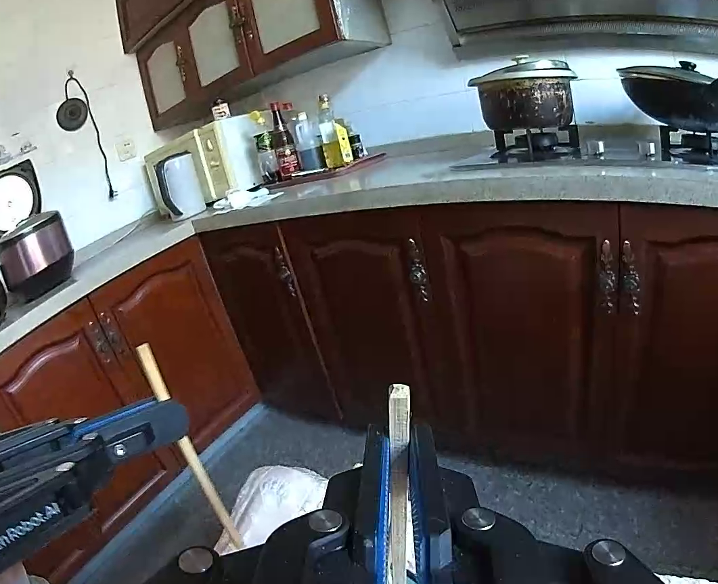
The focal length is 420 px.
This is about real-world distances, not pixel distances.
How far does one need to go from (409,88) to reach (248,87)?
0.596 m

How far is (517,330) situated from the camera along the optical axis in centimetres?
81.9

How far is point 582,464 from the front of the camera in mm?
867

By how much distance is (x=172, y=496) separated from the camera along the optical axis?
1.196 m

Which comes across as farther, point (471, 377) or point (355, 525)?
point (471, 377)

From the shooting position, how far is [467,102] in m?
1.175

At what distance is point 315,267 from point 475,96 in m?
0.718

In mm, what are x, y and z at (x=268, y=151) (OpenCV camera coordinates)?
(-303, -472, 1324)

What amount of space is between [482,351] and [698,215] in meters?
0.545

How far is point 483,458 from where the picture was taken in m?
1.084

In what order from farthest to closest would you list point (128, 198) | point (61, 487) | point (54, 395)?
point (128, 198) → point (54, 395) → point (61, 487)

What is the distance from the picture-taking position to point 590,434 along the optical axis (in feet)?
2.686

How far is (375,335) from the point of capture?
1049mm

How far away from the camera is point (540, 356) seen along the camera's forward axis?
812 millimetres

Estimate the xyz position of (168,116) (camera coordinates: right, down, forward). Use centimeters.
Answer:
(-80.8, -75.3, 152.5)

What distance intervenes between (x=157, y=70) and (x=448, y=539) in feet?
6.260

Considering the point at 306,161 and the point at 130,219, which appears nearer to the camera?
the point at 306,161

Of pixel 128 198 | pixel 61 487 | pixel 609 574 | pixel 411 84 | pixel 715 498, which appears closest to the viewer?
pixel 609 574

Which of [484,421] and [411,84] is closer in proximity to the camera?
[484,421]

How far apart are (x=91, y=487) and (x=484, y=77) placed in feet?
3.056

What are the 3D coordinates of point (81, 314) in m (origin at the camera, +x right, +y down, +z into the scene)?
(-0.766, 0.042, 0.968)

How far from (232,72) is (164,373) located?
1.018 m

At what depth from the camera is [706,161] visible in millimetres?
556
